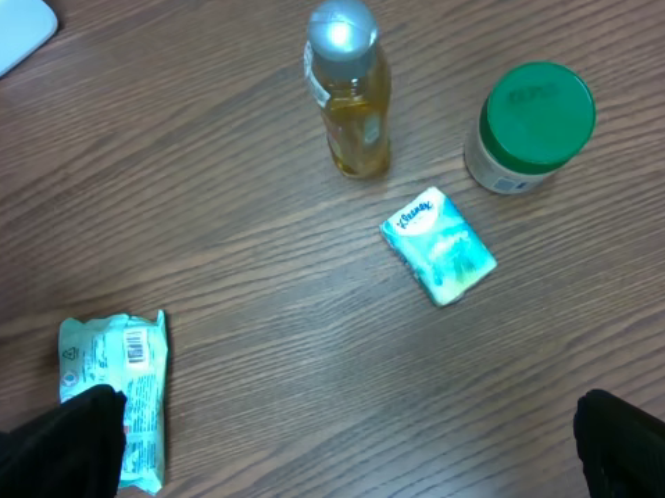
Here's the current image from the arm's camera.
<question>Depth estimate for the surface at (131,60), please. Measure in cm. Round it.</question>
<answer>That's 39 cm.</answer>
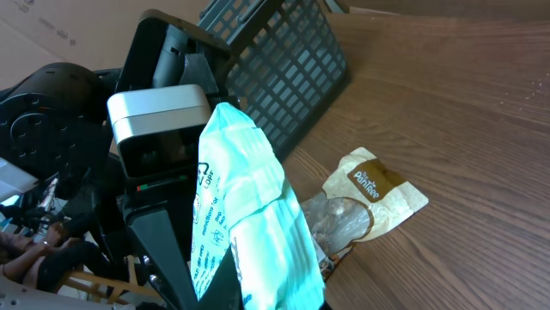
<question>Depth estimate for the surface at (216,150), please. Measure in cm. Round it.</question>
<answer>That's 8 cm.</answer>
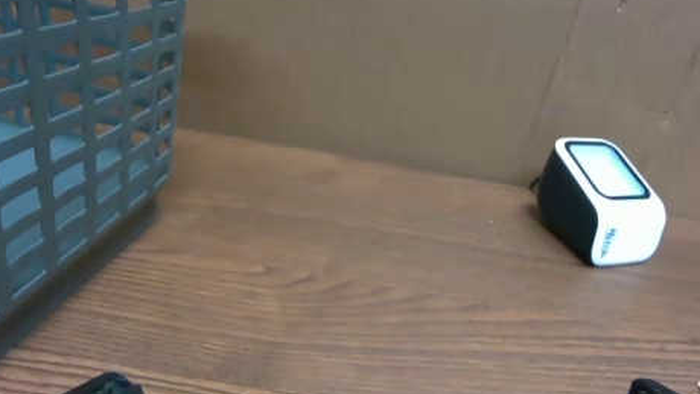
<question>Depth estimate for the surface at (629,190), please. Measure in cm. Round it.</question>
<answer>That's 48 cm.</answer>
